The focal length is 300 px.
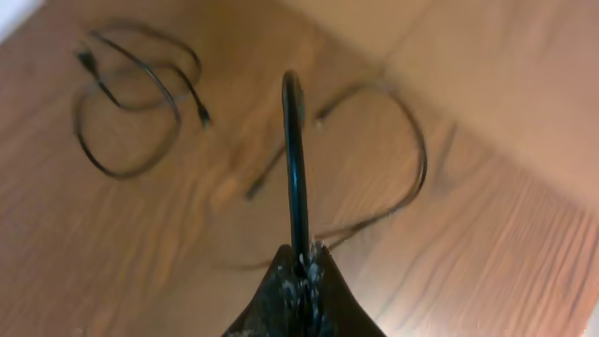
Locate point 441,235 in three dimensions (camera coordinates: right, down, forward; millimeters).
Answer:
(181, 85, 378)

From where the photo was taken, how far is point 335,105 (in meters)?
0.398

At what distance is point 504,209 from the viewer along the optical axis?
38.9 centimetres

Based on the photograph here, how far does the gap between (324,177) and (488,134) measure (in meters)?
0.230

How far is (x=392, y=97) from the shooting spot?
0.405m

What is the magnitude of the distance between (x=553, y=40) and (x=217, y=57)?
47.5 cm

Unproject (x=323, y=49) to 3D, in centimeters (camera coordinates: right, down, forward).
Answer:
(3.6, -16.0, 41.1)

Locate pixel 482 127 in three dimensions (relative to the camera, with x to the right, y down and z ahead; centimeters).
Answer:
(24.8, -5.3, 40.3)

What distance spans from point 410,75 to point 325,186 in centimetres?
19.2

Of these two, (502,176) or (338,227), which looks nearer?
(338,227)

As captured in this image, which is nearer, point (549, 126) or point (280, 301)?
point (280, 301)

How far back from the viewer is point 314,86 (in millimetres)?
401

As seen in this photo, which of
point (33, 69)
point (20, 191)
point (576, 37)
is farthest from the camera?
point (576, 37)

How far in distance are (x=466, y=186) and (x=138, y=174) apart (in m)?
0.413

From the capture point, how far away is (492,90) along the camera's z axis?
0.404 metres

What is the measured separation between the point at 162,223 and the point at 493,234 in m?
0.411

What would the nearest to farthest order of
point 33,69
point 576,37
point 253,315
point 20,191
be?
point 253,315 → point 20,191 → point 33,69 → point 576,37

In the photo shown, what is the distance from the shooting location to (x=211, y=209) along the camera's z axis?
1.203ft

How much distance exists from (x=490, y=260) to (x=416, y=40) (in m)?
0.303

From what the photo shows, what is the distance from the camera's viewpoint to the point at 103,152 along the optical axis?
37.0cm

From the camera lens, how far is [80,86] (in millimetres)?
382

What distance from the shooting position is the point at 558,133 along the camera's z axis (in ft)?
1.318
